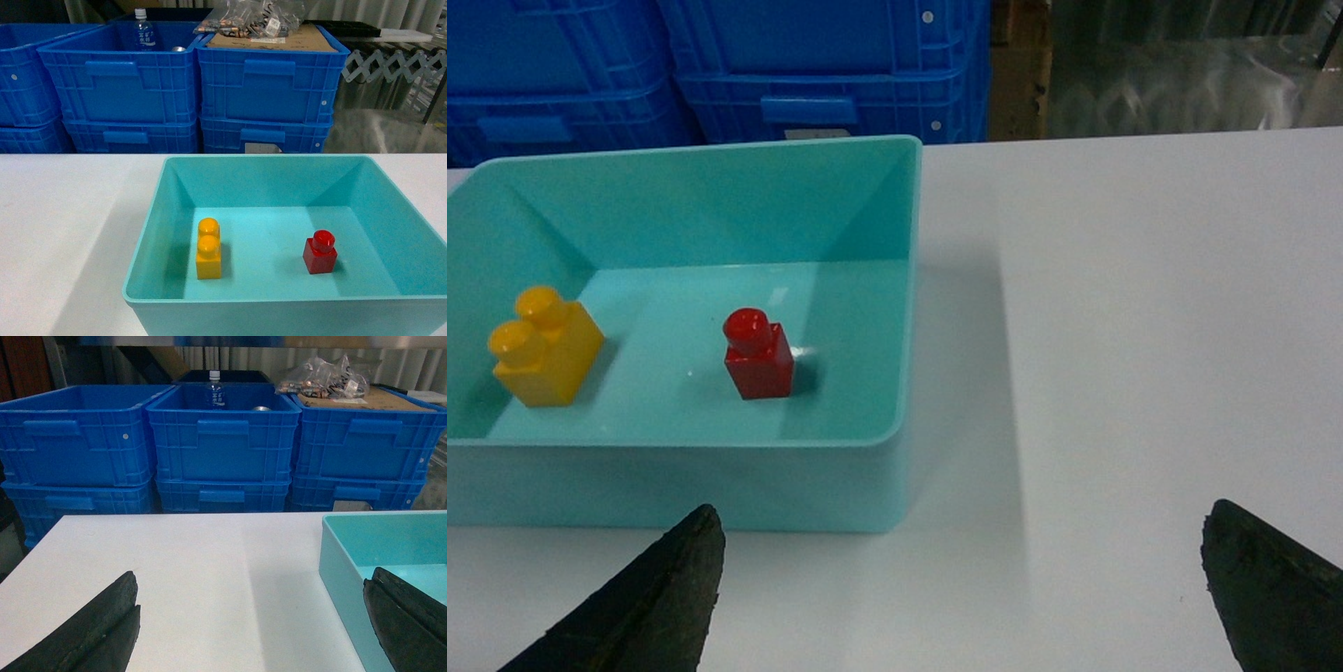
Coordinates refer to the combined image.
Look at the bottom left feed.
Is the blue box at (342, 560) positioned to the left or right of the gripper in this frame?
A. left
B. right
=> B.
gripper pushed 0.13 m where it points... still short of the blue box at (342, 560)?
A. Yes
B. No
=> A.
